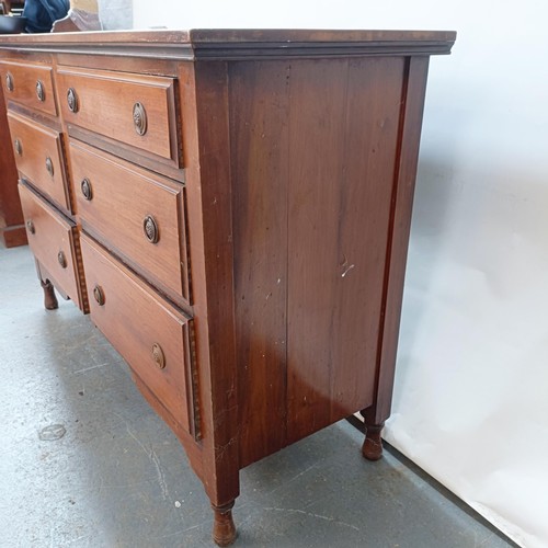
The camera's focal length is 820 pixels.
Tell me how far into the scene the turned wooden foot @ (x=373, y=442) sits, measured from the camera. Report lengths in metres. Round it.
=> 1.72
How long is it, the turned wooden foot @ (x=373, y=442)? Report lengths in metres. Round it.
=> 0.07
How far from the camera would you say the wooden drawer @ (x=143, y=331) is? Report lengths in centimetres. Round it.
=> 152
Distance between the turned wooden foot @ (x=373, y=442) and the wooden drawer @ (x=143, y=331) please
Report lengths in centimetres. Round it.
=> 55
